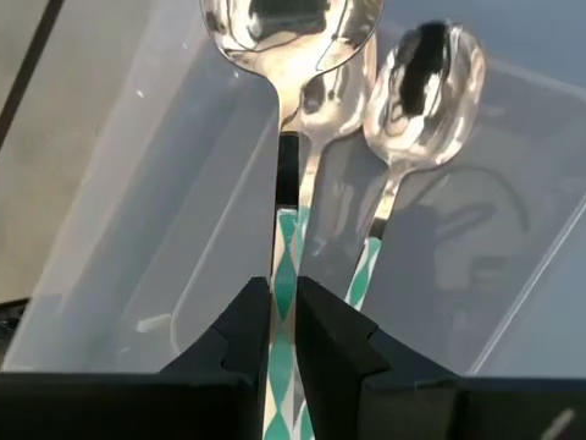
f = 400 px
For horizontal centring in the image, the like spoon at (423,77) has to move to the left.
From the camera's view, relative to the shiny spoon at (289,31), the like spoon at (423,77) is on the right.
